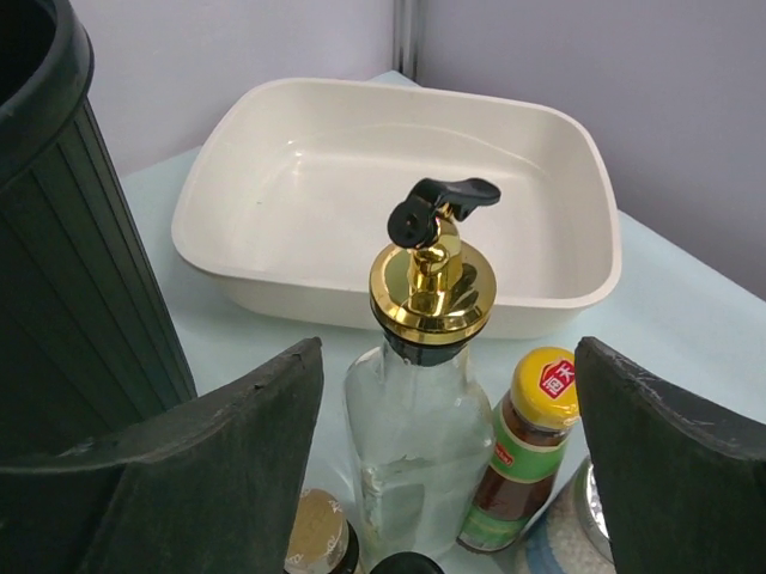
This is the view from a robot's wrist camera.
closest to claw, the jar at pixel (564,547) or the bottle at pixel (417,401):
bottle
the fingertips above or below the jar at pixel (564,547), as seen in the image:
above
